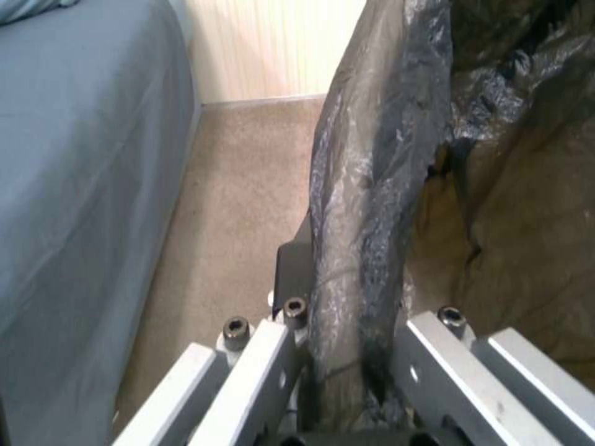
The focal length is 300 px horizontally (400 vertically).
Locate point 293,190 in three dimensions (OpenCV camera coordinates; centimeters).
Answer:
(-0.9, -6.4, 69.8)

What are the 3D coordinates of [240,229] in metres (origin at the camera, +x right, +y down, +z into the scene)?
(-0.120, 0.003, 0.645)

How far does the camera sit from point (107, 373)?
353mm

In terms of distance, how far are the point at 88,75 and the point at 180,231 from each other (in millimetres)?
300

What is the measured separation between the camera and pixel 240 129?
82.8 centimetres

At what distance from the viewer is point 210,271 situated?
1.943ft

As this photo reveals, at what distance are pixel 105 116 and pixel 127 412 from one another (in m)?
0.333

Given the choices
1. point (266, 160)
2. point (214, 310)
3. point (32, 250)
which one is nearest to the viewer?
point (32, 250)

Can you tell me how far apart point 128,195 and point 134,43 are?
0.190m

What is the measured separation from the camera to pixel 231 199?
69.4 cm

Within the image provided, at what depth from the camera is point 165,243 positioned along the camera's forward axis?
2.079 feet

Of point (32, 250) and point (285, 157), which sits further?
point (285, 157)

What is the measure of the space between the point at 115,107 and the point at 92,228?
0.450 feet

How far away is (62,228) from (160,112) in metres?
0.256

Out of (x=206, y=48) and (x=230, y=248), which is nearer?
(x=230, y=248)

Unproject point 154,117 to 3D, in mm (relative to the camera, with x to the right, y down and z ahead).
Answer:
(-235, -135, 492)

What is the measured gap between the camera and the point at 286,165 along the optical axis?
29.45 inches

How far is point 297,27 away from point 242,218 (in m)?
0.398

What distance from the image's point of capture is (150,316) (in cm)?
54.9

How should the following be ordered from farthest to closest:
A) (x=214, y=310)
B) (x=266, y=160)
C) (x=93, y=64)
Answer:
(x=266, y=160), (x=214, y=310), (x=93, y=64)

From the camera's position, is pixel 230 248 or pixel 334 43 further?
pixel 334 43

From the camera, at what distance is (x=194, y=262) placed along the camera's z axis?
605 millimetres

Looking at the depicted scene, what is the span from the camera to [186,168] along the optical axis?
75.5 cm
